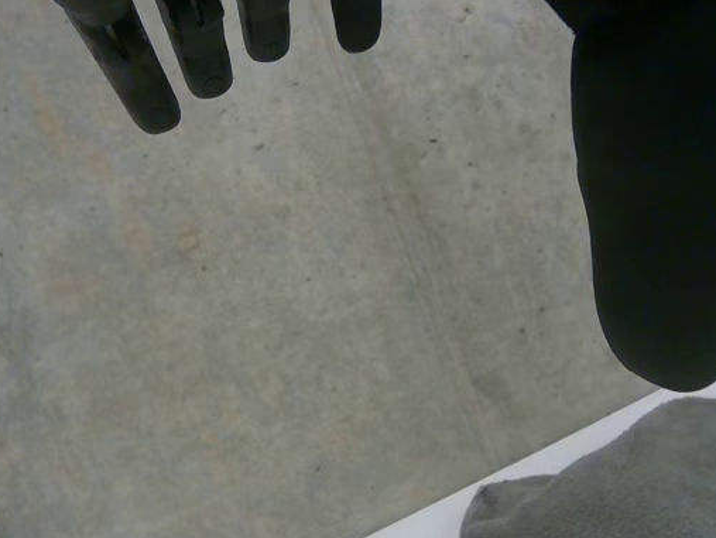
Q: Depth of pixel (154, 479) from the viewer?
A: 64.3 centimetres.
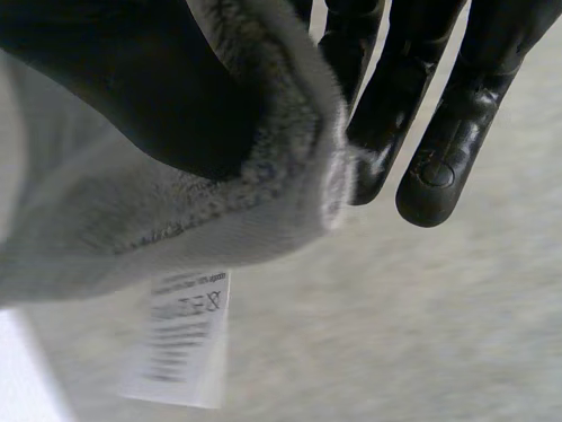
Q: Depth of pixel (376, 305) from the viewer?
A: 61.9 centimetres.
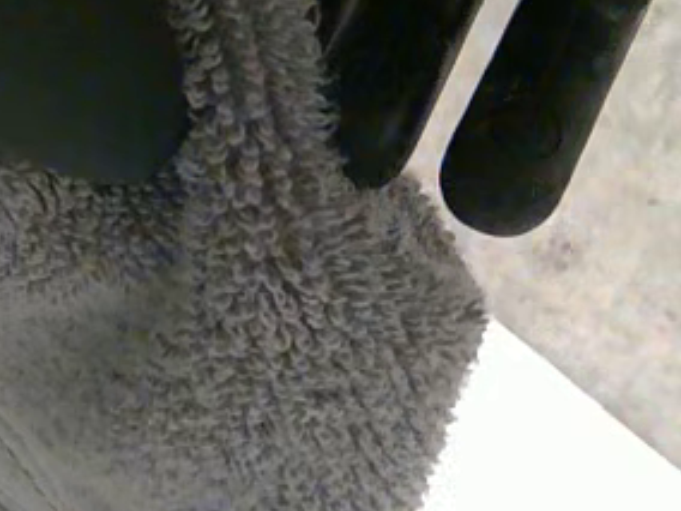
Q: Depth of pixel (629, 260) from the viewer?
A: 68.4 centimetres.
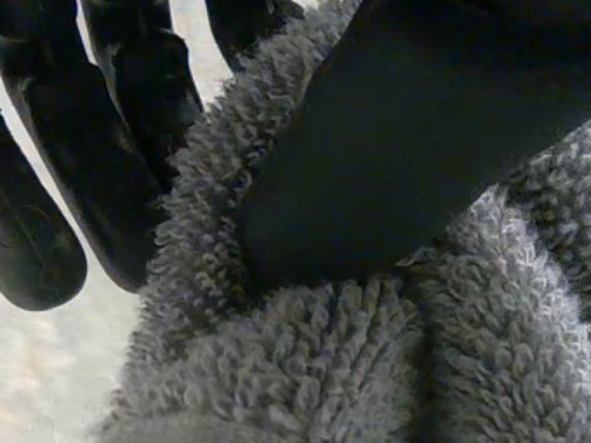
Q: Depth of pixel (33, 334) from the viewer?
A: 64.1 centimetres.
